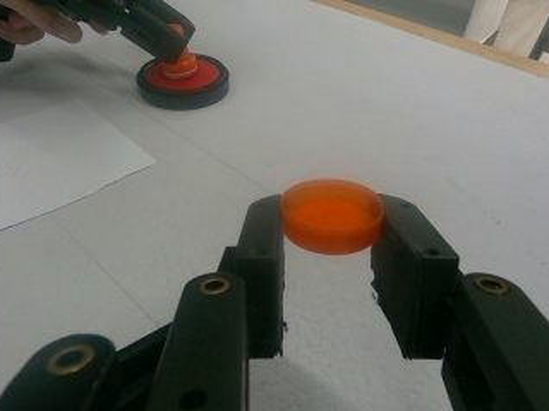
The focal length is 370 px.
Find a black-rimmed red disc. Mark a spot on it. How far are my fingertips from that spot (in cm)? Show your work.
Where the fingertips would meet: at (325, 226), depth ≈ 11.2 cm
Black-rimmed red disc: at (189, 93), depth ≈ 26.5 cm
Forward = object depth - fingertip depth = 26.5 - 11.2 = 15.3 cm
Right of the fingertips ≈ -8.5 cm
Down from the fingertips ≈ -8.6 cm
Straight-line distance = √(forward² + right² + down²) = √(15.3² + (-8.5)² + (-8.6)²) = 19.5 cm
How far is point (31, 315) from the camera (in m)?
0.153
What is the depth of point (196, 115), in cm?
26.6
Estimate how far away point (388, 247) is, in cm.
8.8
